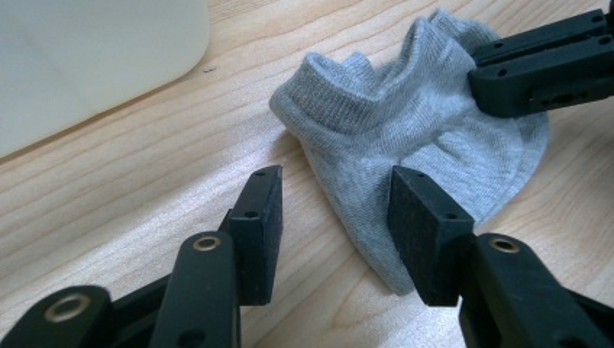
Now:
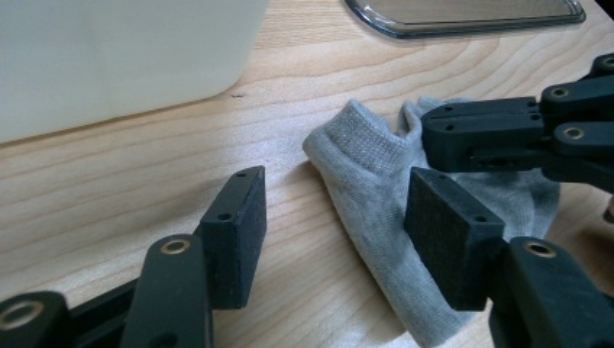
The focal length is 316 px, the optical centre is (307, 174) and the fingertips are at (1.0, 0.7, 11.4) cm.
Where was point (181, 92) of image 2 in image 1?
[149, 77]
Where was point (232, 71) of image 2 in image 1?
[194, 45]
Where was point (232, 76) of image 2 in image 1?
[197, 51]
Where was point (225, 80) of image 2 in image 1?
[189, 57]
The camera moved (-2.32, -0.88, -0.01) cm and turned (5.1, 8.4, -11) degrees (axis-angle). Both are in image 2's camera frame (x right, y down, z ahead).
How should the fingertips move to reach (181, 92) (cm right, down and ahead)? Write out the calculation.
In image 1: (149, 77)
Lens distortion: small
Without the rotation = (149, 77) rotated by (-5.1, -8.4, 11) degrees = (113, 66)
Parallax in x = 113 - 181 = -68 px
Pixels from centre = 113 - 307 = -194 px
Depth = (focal length * move right - pixels from centre * move ahead) / parallax = (316 * (-2.32) - (-194) * (-0.01)) / (-68) = (-733.12 - 1.94) / (-68) = -735.06 / (-68) = 10.8 cm
Right of the camera = (x - centre x) * depth / focal length = (181 - 307) * 10.8 / 316 = -4.3 cm
Down from the camera = (y - centre y) * depth / focal length = (92 - 174) * 10.8 / 316 = -2.8 cm
From the fingertips = (right, down, depth) - fingertips = (-4.3, -2.8, 10.8) - (1.0, 0.7, 11.4) = (-5.3, -3.5, -0.6) cm
Between the fingers? no
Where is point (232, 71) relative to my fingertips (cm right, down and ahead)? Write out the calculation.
In image 1: (194, 45)
Lens distortion: small
Without the rotation = (194, 45) rotated by (-5.1, -8.4, 11) degrees = (169, 46)
Parallax in x = 169 - 232 = -63 px
Pixels from centre = 169 - 307 = -138 px
Depth = (focal length * move right - pixels from centre * move ahead) / parallax = (316 * (-2.32) - (-138) * (-0.01)) / (-63) = (-733.12 - 1.38) / (-63) = -734.5 / (-63) = 11.7 cm
Right of the camera = (x - centre x) * depth / focal length = (232 - 307) * 11.7 / 316 = -2.8 cm
Down from the camera = (y - centre y) * depth / focal length = (71 - 174) * 11.7 / 316 = -3.8 cm
From the fingertips = (right, down, depth) - fingertips = (-2.8, -3.8, 11.7) - (1.0, 0.7, 11.4) = (-3.8, -4.5, 0.3) cm
Between the fingers? no
